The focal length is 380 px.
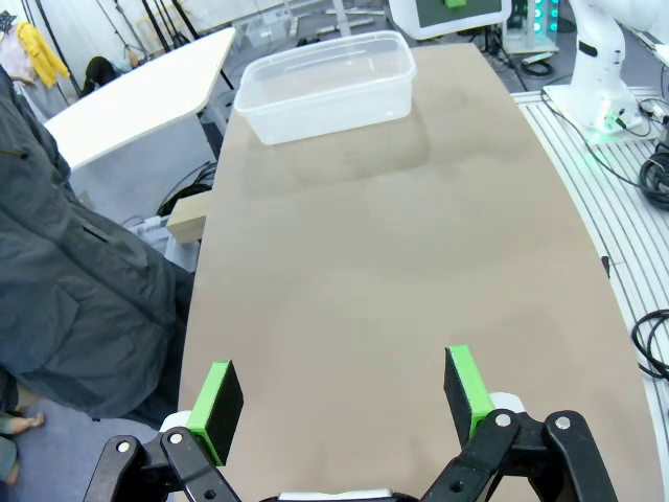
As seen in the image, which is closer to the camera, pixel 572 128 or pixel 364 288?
pixel 364 288

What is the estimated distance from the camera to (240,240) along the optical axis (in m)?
0.597

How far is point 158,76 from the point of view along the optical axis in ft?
3.687

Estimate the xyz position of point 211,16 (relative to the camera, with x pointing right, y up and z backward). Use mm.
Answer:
(-1225, 2353, -3047)

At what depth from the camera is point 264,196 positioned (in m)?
0.638

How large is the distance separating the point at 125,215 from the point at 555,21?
3.436m

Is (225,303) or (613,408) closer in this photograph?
(613,408)

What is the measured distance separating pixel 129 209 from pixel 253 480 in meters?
2.371

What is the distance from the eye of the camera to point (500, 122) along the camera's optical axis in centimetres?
61.4

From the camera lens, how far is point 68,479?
133.7cm

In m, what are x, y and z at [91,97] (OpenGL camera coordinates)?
(-1.041, 0.676, -1.272)

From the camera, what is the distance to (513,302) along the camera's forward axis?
43.9cm

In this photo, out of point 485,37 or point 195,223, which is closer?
point 195,223

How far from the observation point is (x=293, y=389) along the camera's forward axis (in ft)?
1.461

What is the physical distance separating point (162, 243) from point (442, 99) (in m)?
1.620

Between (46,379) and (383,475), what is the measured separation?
20.37 inches

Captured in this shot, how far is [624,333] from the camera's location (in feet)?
1.231

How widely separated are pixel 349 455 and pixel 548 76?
2.583 m

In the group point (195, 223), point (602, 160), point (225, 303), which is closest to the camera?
point (225, 303)

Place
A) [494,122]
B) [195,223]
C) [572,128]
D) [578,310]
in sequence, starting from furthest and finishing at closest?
[195,223] → [572,128] → [494,122] → [578,310]

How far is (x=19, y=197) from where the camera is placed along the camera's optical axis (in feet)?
1.274

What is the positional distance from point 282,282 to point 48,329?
0.352m

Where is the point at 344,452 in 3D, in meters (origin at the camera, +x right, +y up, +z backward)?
(0.008, -0.220, -0.391)
